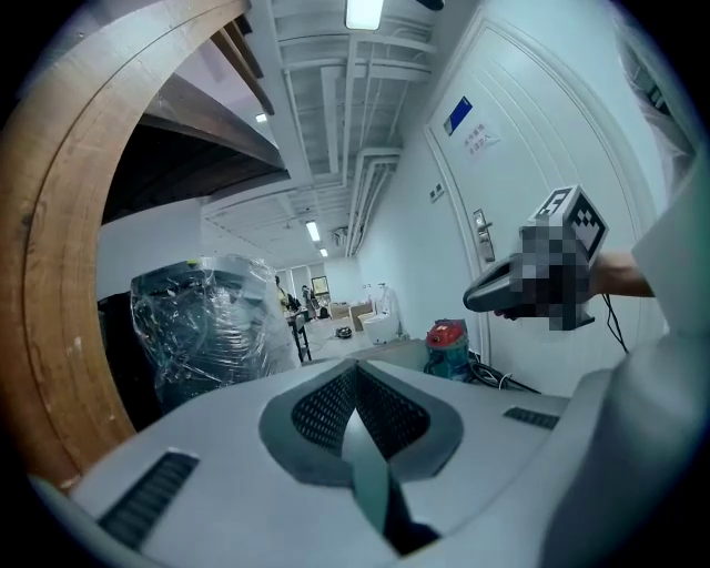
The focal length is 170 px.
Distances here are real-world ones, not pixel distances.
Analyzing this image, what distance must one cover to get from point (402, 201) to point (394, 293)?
1.746m

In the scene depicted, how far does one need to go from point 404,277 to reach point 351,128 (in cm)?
211.8

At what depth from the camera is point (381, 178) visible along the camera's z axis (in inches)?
84.93

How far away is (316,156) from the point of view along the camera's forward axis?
6.317 ft

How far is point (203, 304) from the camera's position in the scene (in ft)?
1.383

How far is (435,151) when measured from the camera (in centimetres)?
109.0

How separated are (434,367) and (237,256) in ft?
4.307

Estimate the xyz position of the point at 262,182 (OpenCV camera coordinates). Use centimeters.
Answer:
(-123.8, -133.3, 191.8)

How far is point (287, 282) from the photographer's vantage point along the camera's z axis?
5140 mm

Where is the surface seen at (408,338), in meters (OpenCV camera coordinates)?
(0.978, 1.040, 2.784)

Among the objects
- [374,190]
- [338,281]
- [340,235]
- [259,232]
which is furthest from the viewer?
[338,281]

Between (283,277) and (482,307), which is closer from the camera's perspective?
(482,307)

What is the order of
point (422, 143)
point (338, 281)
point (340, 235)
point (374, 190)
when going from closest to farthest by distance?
point (422, 143), point (374, 190), point (340, 235), point (338, 281)

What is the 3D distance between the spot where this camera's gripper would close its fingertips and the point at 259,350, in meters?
0.597

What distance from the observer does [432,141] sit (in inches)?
42.49

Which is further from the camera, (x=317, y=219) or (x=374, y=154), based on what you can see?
(x=317, y=219)

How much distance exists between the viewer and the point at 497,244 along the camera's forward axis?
81.7cm

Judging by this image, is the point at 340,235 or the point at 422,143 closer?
the point at 422,143

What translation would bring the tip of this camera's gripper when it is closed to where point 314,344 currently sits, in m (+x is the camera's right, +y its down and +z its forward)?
(-0.920, 1.453, 3.603)

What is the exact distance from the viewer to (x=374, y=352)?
2139 millimetres

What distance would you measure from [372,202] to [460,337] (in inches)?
100.41

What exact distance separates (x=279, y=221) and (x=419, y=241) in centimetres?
284.4

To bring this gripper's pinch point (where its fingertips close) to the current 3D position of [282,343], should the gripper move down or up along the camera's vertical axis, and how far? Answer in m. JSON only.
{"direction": "down", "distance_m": 0.251}

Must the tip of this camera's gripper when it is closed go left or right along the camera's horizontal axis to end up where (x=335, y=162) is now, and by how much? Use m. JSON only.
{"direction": "left", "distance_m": 0.224}

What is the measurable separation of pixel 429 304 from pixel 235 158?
227.7 cm

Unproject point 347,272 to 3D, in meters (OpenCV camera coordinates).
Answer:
(-0.169, -0.237, 4.923)

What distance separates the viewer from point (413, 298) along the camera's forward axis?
233.5 cm
